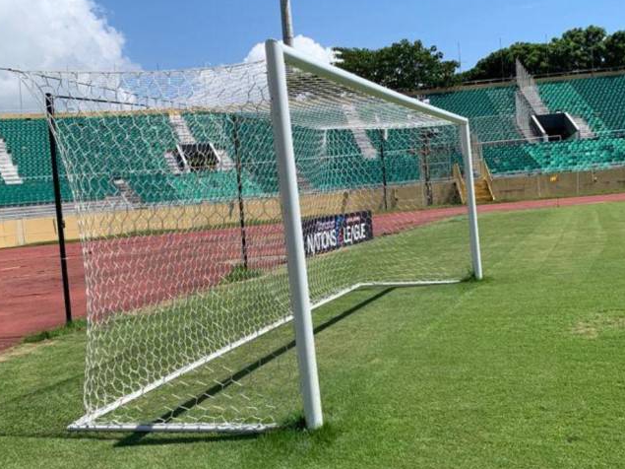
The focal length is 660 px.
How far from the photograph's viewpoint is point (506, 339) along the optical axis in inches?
234

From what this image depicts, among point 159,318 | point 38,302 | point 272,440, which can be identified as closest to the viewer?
point 272,440

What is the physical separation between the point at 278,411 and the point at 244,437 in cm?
51

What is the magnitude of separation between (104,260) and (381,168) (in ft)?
42.9

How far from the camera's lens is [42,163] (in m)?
37.0

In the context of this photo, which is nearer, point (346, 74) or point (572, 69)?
point (346, 74)

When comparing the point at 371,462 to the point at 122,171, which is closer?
the point at 371,462

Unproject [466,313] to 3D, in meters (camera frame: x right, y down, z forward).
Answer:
(1.68, 0.87, 7.22)

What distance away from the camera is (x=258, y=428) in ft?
13.8

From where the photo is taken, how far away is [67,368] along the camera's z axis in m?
6.46

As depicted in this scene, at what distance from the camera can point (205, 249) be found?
850 centimetres

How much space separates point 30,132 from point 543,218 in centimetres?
3120

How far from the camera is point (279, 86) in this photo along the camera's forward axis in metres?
4.10

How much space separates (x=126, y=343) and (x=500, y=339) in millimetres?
3896

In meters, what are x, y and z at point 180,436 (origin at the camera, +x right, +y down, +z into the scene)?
(-0.86, 1.33, 4.25)

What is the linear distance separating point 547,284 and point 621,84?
42.2 metres

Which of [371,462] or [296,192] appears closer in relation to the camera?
[371,462]

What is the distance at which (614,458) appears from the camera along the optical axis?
3374 millimetres

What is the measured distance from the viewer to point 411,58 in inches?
2128

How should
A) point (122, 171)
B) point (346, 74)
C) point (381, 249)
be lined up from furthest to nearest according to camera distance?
point (381, 249) → point (122, 171) → point (346, 74)

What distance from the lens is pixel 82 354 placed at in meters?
7.03

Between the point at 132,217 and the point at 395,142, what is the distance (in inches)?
515

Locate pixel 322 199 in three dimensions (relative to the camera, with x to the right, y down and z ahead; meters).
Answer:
(0.19, -0.68, 12.85)
